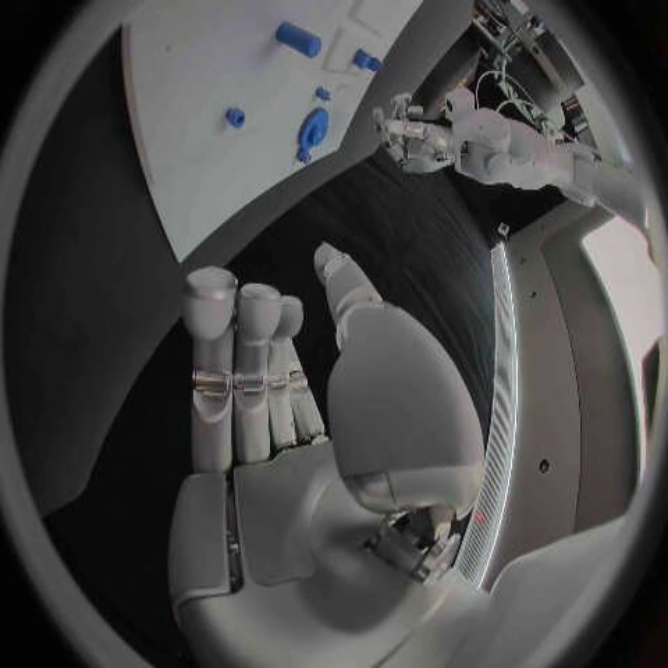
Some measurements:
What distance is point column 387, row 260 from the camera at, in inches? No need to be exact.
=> 33
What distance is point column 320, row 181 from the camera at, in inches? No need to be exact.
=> 17
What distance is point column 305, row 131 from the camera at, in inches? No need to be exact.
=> 8
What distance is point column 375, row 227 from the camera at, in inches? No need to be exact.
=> 33
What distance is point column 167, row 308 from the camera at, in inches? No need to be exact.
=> 9
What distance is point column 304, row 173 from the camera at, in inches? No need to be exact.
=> 13
